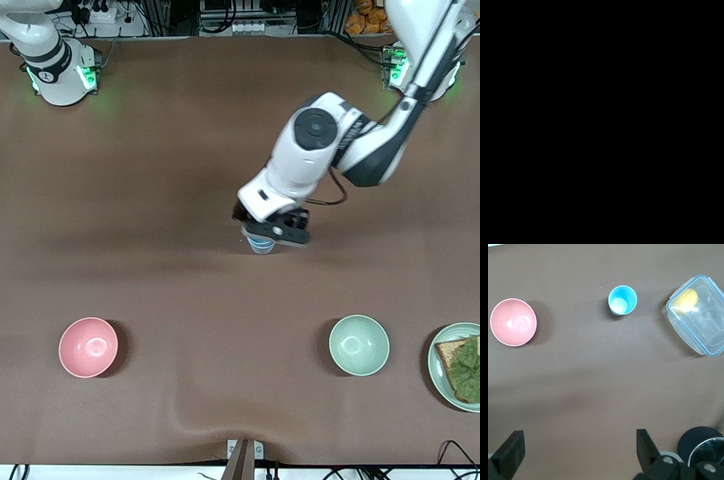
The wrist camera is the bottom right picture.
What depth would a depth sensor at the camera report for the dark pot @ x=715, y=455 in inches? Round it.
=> 23 inches from the camera.
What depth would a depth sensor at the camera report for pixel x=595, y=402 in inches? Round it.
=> 24 inches from the camera.
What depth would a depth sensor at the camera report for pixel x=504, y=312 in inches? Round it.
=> 21 inches from the camera.
